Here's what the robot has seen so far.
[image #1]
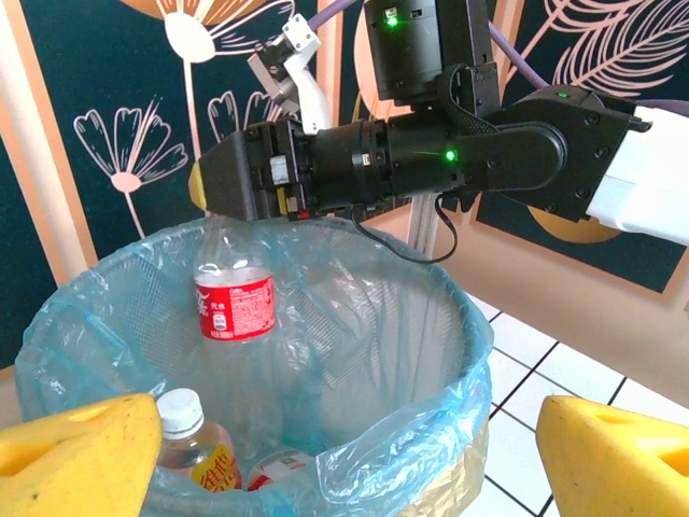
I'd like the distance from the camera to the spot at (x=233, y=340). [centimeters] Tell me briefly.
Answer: Roughly 37.8 centimetres from the viewpoint.
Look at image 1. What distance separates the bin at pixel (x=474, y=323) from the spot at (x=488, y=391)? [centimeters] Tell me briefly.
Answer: Roughly 4.9 centimetres in a straight line.
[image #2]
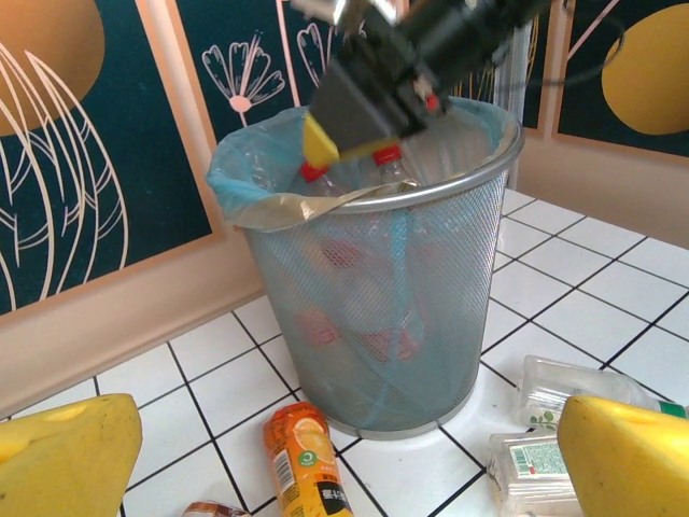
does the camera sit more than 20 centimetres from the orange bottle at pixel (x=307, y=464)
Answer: yes
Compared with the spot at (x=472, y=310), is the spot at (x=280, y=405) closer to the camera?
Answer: no
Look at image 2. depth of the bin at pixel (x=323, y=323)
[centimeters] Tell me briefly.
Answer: Estimated at 34.3 centimetres.
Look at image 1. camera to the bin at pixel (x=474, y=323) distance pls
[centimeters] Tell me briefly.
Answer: Maybe 25.7 centimetres.
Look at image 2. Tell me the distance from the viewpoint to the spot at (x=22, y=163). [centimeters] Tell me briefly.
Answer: Close to 46.8 centimetres.
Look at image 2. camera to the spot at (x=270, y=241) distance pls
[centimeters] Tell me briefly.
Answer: Roughly 31.6 centimetres from the viewpoint.
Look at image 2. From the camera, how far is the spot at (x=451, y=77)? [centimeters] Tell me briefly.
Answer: 26.2 centimetres from the camera.
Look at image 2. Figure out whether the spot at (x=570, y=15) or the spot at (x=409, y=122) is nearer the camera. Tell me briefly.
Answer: Should be the spot at (x=409, y=122).
